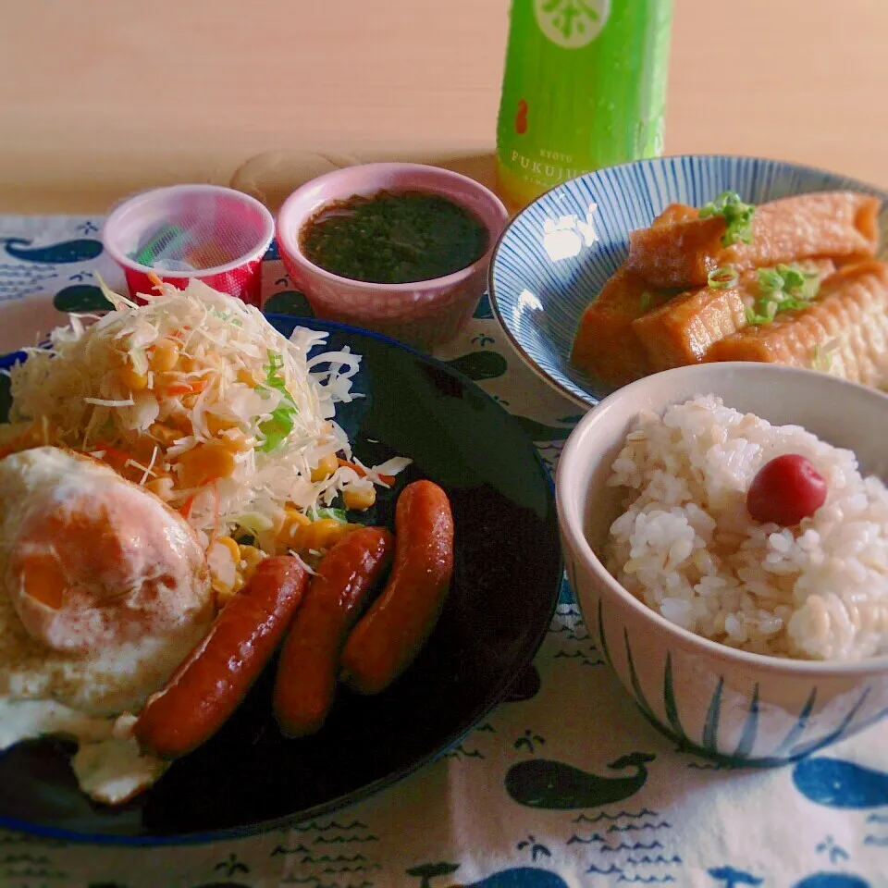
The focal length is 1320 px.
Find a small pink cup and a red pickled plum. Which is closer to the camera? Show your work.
Small pink cup: pixel (390, 302), depth ≈ 45.4 cm
Red pickled plum: pixel (785, 491), depth ≈ 34.8 cm
Depths: 34.8 < 45.4
Answer: red pickled plum
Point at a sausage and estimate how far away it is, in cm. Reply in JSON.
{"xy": [405, 592], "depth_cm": 36.6}
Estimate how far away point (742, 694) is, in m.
0.317
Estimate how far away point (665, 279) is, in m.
0.460
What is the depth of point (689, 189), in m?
0.514
